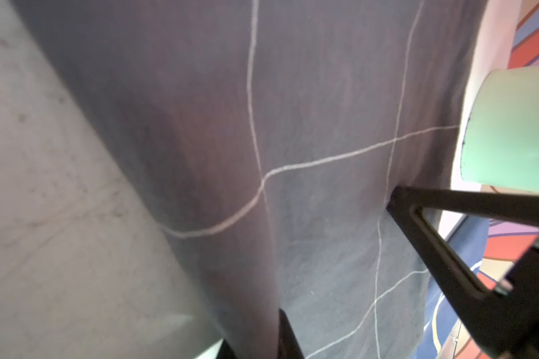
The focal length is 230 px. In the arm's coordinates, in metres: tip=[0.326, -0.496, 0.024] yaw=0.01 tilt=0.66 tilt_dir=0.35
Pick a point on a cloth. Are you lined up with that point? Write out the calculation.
Cloth: at (320, 101)
Where the gripper would land if lowered straight down: (250, 312)
Gap right in the image ≈ 0.019 m
Gap up in the image ≈ 0.082 m
Image right, in the arm's axes = (cos(yaw), sin(yaw)) = (cos(0.01), sin(0.01)) = (1.000, 0.010)
Image up, in the arm's axes = (-sin(yaw), cos(yaw)) = (-0.010, 1.000)
Move = gap right × image right + gap up × image up = 0.019 × (1.000, 0.010) + 0.082 × (-0.010, 1.000) = (0.018, 0.082) m
Goal = tip + move = (0.326, -0.496) + (0.018, 0.082) = (0.344, -0.414) m
Length of the move = √(0.018² + 0.082²) = 0.084 m
Lined up (within 0.02 m)? 0.084 ≥ 0.02, so no
